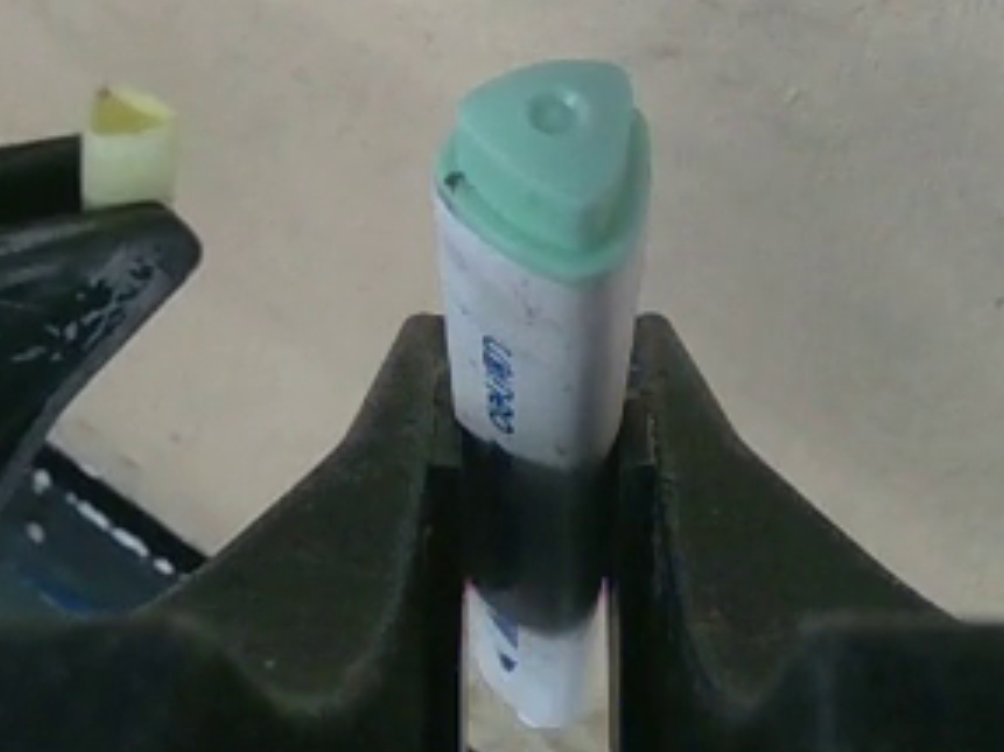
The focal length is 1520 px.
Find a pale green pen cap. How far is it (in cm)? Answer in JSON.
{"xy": [547, 159], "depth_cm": 9.0}
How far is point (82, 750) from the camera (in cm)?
3.3
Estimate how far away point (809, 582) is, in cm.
8.2
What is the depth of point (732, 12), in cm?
22.8
